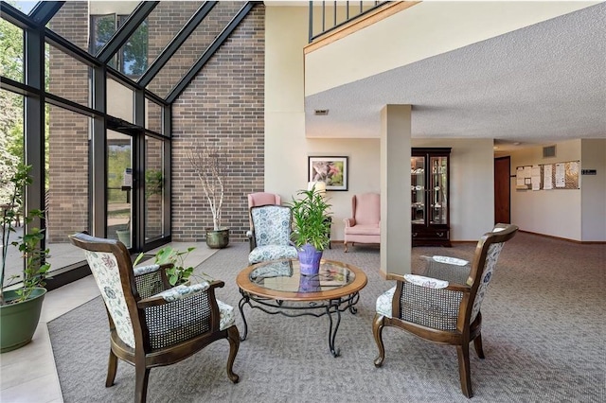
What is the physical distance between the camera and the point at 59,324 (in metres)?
2.54

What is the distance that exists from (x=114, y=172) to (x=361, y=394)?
4769 mm

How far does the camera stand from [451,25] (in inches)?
90.4

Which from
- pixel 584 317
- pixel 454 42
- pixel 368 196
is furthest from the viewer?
pixel 368 196

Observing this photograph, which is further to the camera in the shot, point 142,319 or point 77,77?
point 77,77

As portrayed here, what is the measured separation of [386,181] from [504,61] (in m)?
1.69

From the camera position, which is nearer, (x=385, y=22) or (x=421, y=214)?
(x=385, y=22)

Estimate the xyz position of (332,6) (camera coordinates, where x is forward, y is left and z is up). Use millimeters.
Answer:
(5941, -606, 3972)

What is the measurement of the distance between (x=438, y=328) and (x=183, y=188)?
5.90 metres

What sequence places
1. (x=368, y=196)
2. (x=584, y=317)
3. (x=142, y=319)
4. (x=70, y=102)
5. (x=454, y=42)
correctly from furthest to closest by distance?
(x=368, y=196) > (x=70, y=102) > (x=584, y=317) > (x=454, y=42) > (x=142, y=319)

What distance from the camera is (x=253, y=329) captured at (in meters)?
2.47

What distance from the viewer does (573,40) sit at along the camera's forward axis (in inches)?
82.6

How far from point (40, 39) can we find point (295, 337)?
407 cm

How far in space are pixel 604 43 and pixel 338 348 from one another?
2.97m

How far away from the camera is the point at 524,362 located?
2.00m

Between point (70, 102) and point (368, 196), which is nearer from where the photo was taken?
point (70, 102)

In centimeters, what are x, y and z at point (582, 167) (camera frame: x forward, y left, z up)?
(633, -606, 73)

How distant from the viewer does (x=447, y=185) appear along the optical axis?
6.20 m

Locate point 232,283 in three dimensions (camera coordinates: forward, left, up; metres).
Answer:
(3.70, 0.89, -1.04)

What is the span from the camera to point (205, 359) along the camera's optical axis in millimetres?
2029

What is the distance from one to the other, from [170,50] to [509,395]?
20.7ft

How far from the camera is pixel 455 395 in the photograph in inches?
66.1

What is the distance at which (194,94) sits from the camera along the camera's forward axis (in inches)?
251
